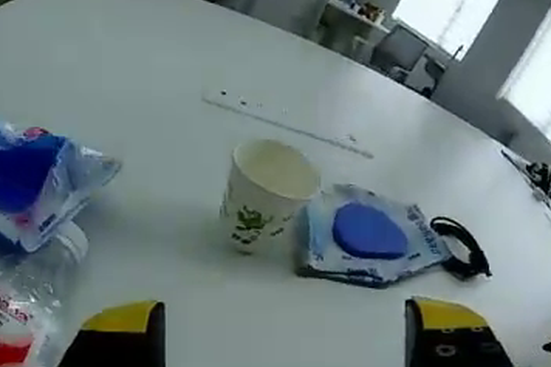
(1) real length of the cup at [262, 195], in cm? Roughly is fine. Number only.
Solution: 9
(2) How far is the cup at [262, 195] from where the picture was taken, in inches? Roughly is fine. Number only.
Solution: 9
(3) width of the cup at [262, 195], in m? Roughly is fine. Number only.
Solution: 0.06
